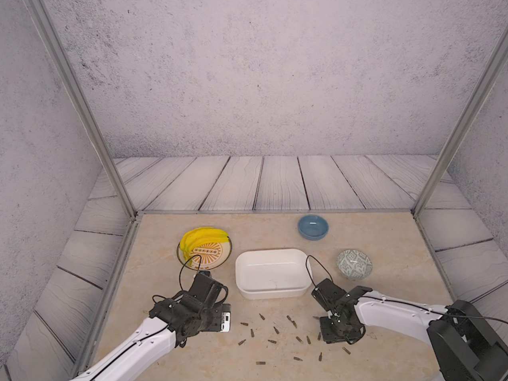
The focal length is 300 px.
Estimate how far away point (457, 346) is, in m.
0.455
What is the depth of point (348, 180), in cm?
116.1
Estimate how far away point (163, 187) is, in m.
1.180
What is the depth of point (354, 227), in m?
1.187
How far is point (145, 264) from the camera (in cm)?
107.4
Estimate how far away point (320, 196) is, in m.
1.217
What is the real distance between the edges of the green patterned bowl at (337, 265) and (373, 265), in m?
0.117
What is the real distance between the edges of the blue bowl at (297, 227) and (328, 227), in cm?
11.7
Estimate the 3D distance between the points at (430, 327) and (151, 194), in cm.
105.6
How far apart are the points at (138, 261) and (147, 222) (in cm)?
20.0
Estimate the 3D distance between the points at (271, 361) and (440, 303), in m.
0.588
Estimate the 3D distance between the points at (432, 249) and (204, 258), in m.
0.870
